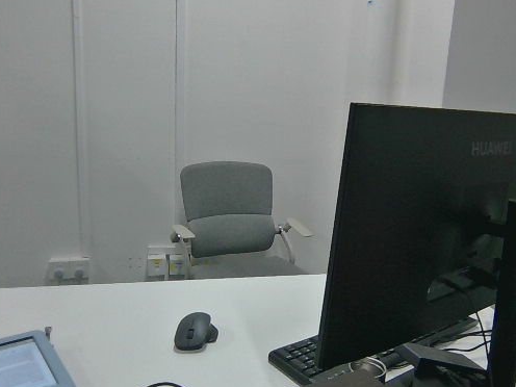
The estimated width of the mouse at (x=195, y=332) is 71 mm.
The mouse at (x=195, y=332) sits 861 mm from the camera.
